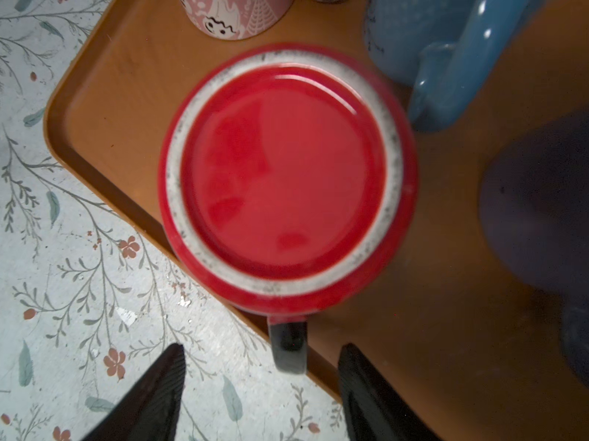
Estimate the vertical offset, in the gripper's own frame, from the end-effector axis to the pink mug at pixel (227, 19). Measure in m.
up 0.121 metres
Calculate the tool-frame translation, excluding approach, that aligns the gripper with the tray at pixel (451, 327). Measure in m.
right 0.106 metres; down 0.026 metres
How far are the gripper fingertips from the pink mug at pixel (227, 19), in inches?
7.1 inches
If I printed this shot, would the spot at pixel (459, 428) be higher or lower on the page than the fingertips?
lower
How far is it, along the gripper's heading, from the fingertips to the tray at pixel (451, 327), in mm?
33 millimetres
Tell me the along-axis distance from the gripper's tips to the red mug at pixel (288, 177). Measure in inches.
0.4 inches
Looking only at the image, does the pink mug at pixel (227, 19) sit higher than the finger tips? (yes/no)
yes
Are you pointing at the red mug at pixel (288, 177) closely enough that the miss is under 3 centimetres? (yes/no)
no
